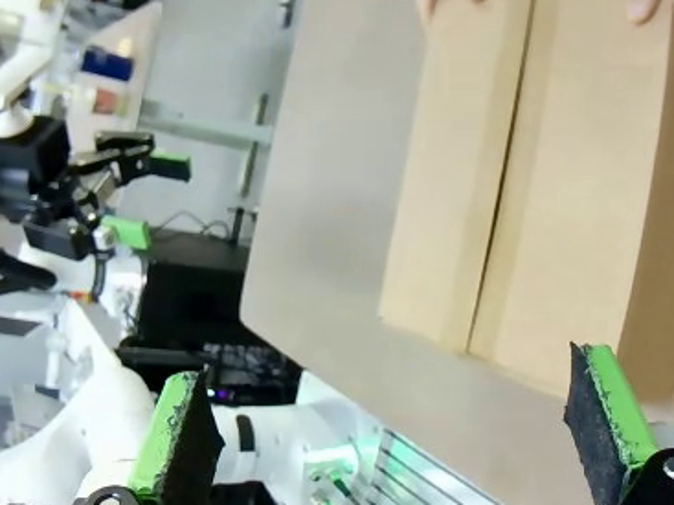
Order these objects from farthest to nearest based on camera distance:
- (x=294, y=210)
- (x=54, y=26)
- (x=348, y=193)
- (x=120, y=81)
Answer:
(x=54, y=26) → (x=120, y=81) → (x=294, y=210) → (x=348, y=193)

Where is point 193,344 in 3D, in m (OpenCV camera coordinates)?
(-0.461, 0.296, 2.106)

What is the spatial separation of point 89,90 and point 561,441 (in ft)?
5.384

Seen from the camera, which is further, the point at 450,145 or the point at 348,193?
the point at 348,193

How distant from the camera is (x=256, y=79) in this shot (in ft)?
10.068

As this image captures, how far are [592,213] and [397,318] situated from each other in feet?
0.708

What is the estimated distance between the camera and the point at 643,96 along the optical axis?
0.386m

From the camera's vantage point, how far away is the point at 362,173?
2.728 feet

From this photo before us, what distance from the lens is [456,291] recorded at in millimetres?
517

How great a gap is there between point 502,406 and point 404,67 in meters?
0.418

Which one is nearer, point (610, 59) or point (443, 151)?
point (610, 59)

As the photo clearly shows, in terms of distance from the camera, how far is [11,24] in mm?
4849

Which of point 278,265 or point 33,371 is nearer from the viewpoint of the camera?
point 278,265

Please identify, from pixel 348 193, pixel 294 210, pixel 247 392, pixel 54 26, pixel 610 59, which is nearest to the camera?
pixel 610 59

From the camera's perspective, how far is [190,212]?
3.625m

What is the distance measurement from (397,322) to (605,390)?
459 millimetres

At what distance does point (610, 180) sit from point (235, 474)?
0.694 metres

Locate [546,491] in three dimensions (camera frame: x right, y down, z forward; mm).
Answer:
(182, 211, 544)

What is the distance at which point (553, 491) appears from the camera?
53.7cm

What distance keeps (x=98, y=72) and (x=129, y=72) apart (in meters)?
0.091

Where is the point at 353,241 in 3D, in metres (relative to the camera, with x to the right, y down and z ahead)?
(0.020, -0.014, 0.830)

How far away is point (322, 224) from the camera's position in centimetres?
89.6

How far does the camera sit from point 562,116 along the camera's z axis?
1.454 ft
